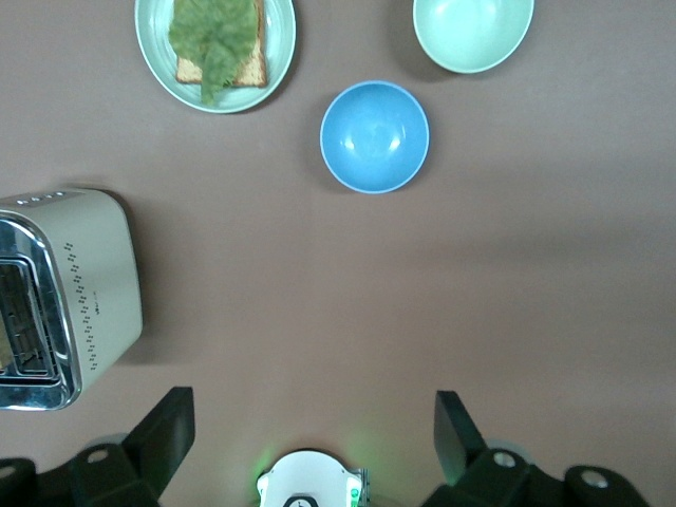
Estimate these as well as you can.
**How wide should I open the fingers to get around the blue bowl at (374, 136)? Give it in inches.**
5.3 inches.

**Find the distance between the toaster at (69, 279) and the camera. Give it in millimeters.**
465 millimeters.

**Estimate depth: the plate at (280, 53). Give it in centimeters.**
52.2 centimeters.

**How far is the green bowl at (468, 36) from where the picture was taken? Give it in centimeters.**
50.9 centimeters.

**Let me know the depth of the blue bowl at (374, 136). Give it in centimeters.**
54.8 centimeters.

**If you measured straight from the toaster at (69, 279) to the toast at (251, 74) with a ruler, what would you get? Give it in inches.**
12.9 inches.

